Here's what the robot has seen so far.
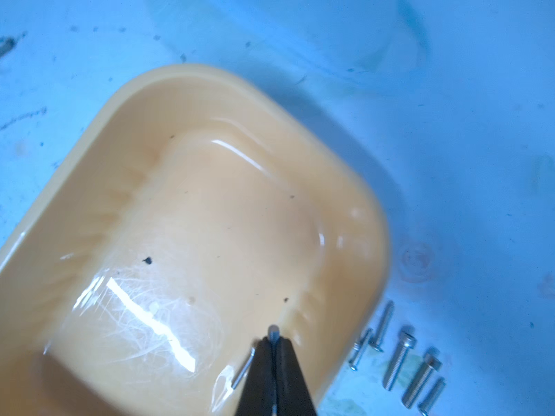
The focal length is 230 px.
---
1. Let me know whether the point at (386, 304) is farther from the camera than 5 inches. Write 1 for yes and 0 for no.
1
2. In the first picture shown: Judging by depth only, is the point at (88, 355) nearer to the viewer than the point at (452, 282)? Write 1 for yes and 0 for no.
1
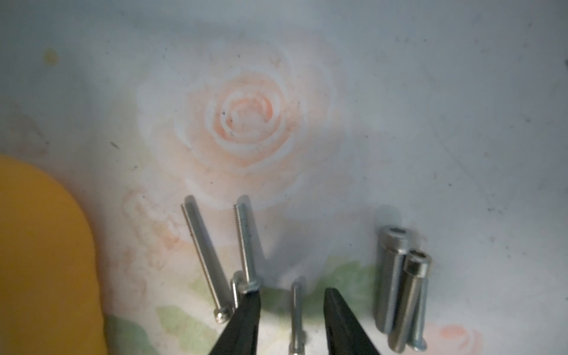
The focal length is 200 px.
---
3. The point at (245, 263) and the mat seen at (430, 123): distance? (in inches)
Close to 4.2 inches.
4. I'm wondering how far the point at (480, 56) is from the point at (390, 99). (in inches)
I get 1.7 inches.
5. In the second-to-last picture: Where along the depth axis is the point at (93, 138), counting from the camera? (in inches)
Estimated at 4.8 inches.
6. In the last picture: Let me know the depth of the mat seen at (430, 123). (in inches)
About 3.6 inches.
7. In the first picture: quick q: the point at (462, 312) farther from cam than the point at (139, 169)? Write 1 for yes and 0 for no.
1
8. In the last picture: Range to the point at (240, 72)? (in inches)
It's about 3.5 inches away.
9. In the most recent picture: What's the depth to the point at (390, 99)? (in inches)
Approximately 3.6 inches.
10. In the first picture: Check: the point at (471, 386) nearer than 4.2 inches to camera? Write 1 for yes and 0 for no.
0
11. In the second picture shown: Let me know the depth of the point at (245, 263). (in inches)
Somewhere near 3.8 inches.
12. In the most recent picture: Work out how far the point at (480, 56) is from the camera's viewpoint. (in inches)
It's 3.5 inches away.
